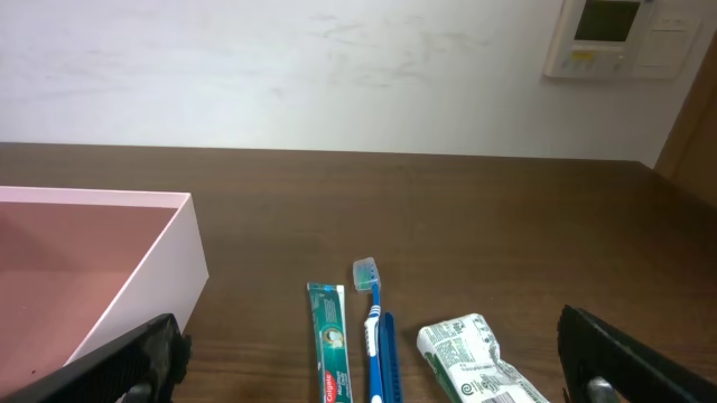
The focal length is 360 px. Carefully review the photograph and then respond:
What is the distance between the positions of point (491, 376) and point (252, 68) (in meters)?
0.509

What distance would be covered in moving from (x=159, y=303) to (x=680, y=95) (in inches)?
31.67

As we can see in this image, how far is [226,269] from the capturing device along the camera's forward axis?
357 mm

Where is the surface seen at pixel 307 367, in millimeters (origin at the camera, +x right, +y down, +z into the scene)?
(-36, 125, 270)

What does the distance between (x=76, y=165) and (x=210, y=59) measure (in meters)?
0.252

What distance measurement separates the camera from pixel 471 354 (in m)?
0.252

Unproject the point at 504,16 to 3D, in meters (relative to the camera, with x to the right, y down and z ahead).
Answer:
(0.220, -0.271, 0.530)

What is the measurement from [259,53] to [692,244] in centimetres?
62.4

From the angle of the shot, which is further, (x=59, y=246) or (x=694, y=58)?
(x=694, y=58)

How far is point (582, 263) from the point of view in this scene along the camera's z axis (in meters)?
0.391

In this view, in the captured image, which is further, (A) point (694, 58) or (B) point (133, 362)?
(A) point (694, 58)

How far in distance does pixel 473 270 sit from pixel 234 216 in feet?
0.916

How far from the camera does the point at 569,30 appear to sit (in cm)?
53.9

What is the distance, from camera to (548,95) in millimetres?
592

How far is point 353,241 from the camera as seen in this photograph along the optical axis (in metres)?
0.407

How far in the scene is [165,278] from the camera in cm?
25.7

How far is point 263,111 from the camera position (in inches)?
23.06

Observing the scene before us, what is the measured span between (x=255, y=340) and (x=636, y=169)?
26.66 inches

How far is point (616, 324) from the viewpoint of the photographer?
1.050 feet

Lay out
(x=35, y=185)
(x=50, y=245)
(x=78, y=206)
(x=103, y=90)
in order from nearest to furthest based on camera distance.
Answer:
(x=78, y=206)
(x=50, y=245)
(x=35, y=185)
(x=103, y=90)

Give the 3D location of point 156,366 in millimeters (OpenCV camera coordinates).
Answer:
(-46, 38, 83)

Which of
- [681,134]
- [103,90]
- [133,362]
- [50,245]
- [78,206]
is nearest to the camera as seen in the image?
[133,362]

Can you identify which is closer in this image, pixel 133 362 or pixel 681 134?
pixel 133 362
